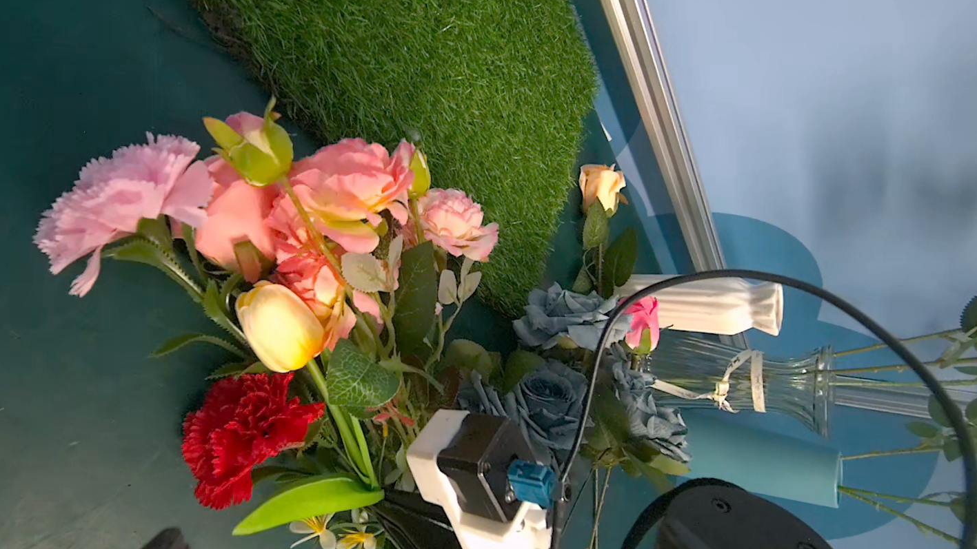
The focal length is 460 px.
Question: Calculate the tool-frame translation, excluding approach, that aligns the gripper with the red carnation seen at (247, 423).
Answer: 82 mm left and 72 mm down

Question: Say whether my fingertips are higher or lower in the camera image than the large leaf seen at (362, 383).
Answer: lower

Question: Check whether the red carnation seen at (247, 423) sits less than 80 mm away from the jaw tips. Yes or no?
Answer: no

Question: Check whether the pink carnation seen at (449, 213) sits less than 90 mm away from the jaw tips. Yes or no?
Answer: no

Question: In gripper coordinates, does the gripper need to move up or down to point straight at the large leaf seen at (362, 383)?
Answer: down

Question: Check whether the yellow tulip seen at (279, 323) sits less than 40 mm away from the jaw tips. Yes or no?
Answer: no

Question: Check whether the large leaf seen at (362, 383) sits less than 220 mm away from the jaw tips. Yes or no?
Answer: yes

